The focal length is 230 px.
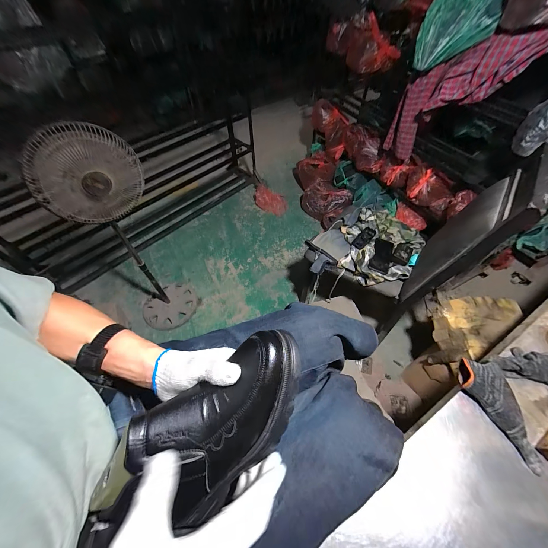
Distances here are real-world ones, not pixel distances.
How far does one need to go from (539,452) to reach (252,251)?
1.418 metres

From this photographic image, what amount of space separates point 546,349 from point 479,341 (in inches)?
11.08

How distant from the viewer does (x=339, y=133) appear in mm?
1602

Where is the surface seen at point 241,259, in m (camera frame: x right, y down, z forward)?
(-0.217, -0.098, 1.563)

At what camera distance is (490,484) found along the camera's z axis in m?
0.399

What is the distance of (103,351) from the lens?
331 millimetres

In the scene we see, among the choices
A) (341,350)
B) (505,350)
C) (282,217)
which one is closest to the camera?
(341,350)

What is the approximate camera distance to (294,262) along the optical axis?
1.552 metres

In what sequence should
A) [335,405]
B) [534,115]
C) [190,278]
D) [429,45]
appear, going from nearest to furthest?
[335,405] < [534,115] < [429,45] < [190,278]

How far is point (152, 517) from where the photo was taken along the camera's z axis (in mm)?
206

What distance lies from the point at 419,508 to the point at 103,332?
574 millimetres

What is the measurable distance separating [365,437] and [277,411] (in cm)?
15.7

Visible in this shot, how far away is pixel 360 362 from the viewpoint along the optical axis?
1.145 meters

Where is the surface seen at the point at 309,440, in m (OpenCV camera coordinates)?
(0.051, 0.239, 0.337)

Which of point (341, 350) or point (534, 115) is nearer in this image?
point (341, 350)

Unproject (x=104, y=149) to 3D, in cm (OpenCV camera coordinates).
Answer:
(-44.3, -32.6, 61.4)

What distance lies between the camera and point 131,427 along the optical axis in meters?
0.257

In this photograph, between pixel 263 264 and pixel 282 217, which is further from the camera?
pixel 282 217

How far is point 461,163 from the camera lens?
1.386 metres

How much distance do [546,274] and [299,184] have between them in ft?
5.750

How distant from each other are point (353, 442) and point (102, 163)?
0.819 meters

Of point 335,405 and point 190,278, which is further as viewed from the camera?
point 190,278

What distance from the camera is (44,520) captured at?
0.230 m
